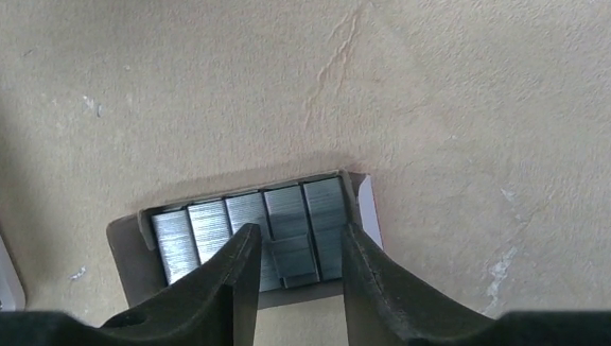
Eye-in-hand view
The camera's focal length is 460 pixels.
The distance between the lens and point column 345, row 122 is 16 centimetres.
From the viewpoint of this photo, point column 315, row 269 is 16 centimetres away.
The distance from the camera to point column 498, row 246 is 17 centimetres.
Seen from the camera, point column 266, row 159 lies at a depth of 16 centimetres.
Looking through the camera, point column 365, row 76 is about 16 centimetres away.
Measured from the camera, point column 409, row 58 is 16 centimetres away.
